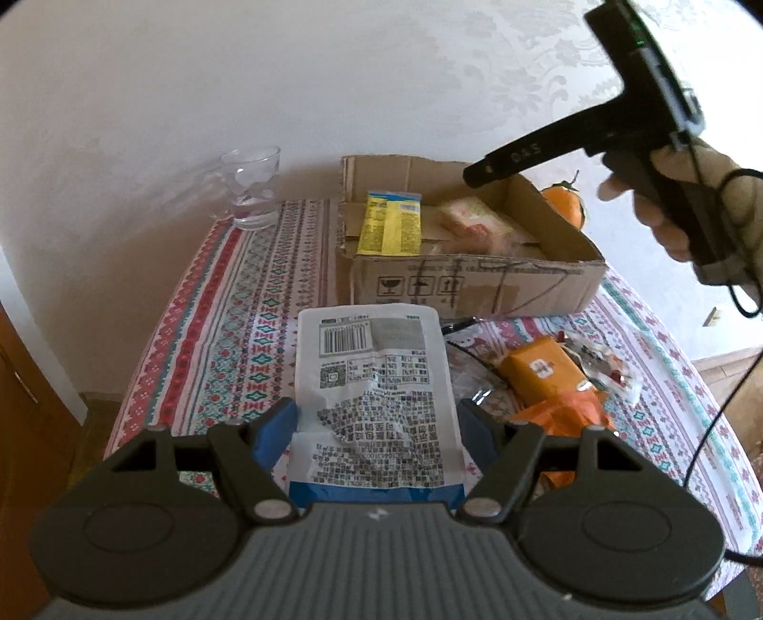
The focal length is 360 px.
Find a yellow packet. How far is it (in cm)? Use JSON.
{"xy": [390, 231], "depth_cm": 37.3}
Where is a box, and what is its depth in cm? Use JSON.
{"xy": [557, 274], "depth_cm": 28.4}
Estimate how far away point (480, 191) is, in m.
0.48
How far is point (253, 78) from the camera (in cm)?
36.7
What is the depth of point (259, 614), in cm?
3.4
